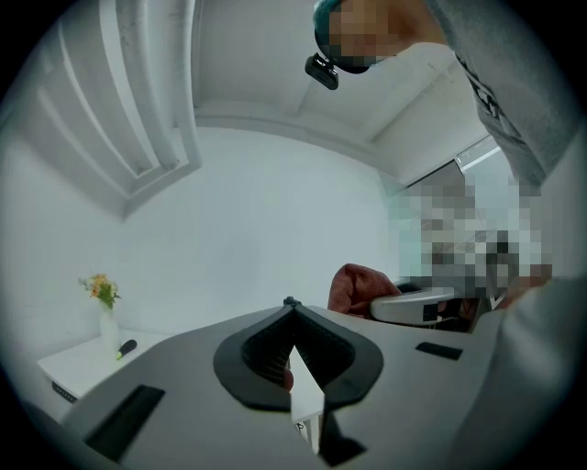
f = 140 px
The surface at [245, 197] is at a depth of 89 centimetres.
The additional distance from the camera to the surface at [414, 217], beyond the surface at [261, 207], is 63 centimetres.
The z-distance from the camera to the surface at [221, 119] is 104 centimetres.
